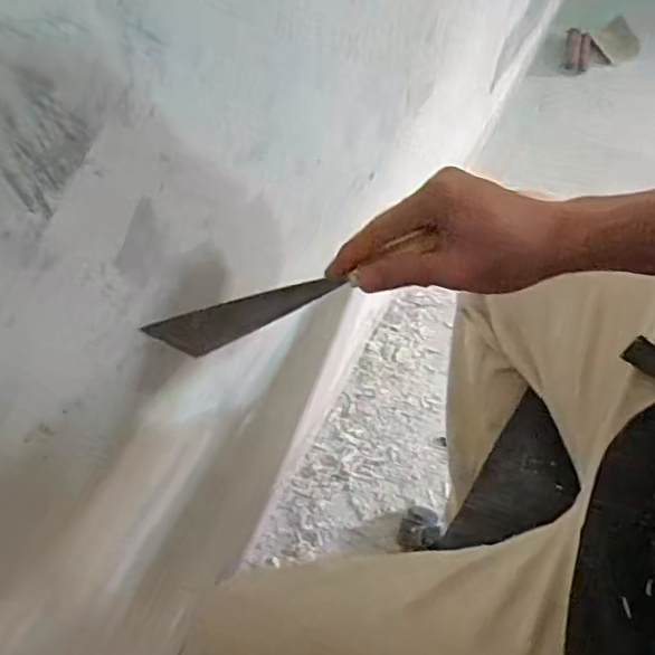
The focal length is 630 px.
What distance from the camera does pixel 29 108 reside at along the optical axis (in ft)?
0.765

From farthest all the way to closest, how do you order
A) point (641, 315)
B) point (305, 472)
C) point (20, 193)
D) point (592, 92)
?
point (592, 92)
point (305, 472)
point (641, 315)
point (20, 193)

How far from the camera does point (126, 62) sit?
0.867 feet

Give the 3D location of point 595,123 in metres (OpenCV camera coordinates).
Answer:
(0.542, -0.413, 1.279)

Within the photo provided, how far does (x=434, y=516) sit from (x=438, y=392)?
0.687 ft

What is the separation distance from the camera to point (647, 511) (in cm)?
38.3

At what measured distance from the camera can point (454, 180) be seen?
1.229 ft

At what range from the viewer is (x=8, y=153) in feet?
0.763

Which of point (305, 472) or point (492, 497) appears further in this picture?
point (305, 472)

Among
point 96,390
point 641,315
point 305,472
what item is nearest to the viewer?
point 96,390

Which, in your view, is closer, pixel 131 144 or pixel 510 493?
pixel 131 144

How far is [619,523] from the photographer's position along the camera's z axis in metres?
0.386

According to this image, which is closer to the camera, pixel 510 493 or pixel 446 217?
pixel 446 217

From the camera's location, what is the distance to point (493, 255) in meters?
0.375

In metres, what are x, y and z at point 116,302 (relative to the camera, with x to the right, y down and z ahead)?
(-0.113, -0.013, 0.338)

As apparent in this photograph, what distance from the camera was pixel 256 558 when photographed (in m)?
0.973

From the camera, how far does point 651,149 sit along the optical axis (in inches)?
50.04

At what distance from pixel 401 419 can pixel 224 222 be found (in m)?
0.715

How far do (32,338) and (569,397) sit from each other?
1.535 ft

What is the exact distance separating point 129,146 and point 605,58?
132.1 centimetres

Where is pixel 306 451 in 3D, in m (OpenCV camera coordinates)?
(-0.034, 0.203, 1.041)

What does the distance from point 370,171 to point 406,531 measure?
1.882 ft

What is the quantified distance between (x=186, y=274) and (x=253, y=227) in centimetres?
7.5
